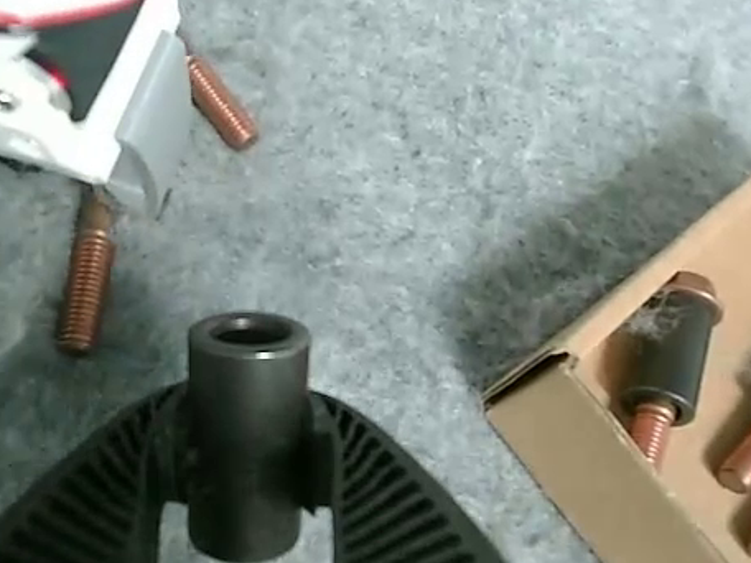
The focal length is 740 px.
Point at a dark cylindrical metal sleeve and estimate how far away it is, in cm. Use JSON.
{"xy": [247, 358], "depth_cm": 10.8}
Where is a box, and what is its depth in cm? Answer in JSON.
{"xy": [666, 529], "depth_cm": 16.0}
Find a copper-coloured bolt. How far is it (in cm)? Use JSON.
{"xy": [91, 249], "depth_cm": 17.9}
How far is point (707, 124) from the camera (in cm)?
27.9
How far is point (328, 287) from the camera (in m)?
0.197
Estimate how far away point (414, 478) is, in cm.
10.3
